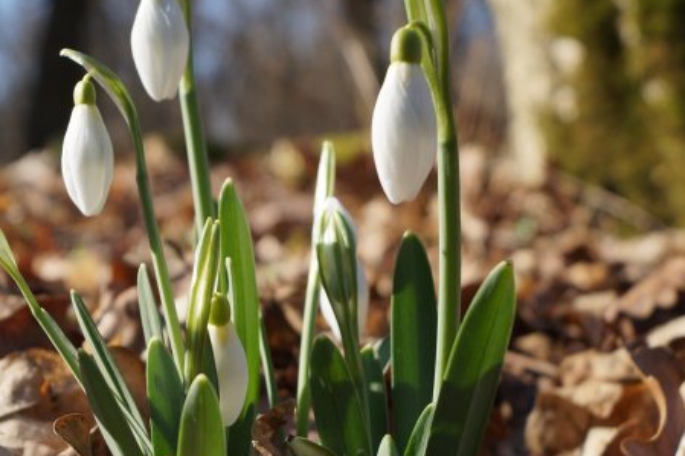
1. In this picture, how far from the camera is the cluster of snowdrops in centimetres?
I'd say 19.3 centimetres.
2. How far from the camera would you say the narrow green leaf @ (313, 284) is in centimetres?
That's 21.4 centimetres.
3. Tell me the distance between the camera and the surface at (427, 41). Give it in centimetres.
Approximately 19.5 centimetres.
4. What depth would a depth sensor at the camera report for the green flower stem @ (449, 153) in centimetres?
It's 19.7 centimetres away.
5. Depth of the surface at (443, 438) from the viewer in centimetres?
Around 20.0 centimetres.
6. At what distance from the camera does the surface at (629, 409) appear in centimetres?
It's roughly 26.4 centimetres from the lens.
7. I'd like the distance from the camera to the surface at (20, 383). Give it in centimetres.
It's roughly 24.6 centimetres from the lens.
